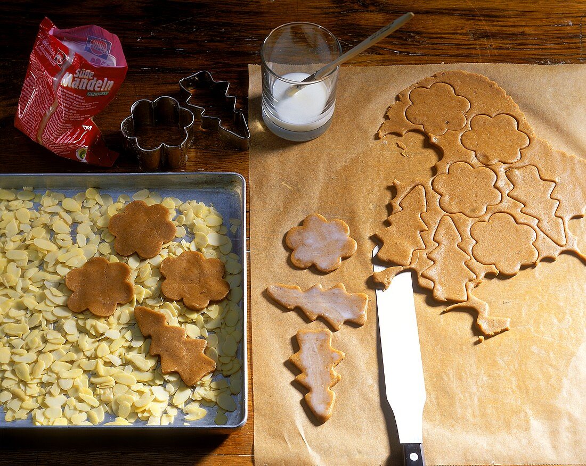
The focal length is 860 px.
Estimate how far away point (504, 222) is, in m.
0.75
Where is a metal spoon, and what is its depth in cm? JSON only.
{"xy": [355, 51], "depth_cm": 72.6}
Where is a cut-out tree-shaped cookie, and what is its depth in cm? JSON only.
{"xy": [323, 303], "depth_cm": 71.6}
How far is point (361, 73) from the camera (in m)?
0.81
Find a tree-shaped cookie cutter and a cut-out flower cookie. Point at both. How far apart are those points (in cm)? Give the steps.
Tree-shaped cookie cutter: at (214, 121), depth ≈ 77.8 cm
Cut-out flower cookie: at (320, 243), depth ≈ 73.7 cm
Gap in the image plane ≈ 14.6 cm
Depth gap = 77.8 - 73.7 = 4.1 cm
Distance = sqrt(gap in the image plane^2 + depth gap^2) = sqrt(14.6^2 + 4.1^2) = 15.2 cm
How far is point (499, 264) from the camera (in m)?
0.73
